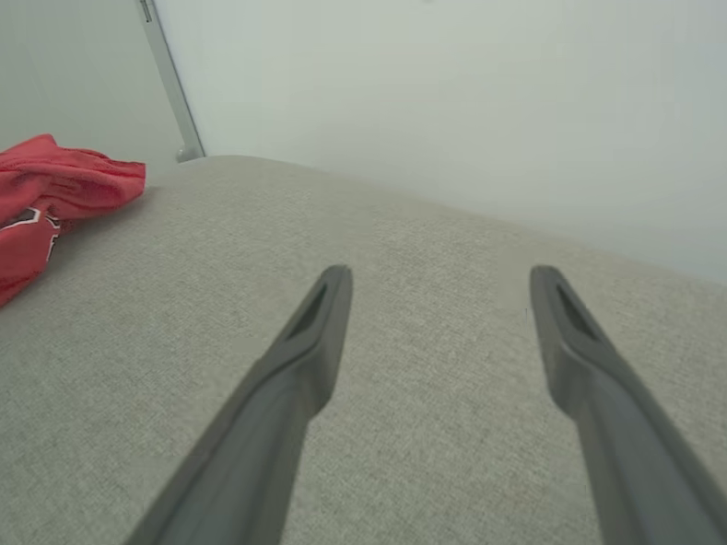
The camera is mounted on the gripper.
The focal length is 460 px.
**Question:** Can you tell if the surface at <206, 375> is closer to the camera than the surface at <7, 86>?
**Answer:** yes

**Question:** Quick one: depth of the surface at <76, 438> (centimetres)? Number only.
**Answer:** 24.7

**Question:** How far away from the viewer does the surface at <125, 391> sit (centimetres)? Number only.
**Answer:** 26.6

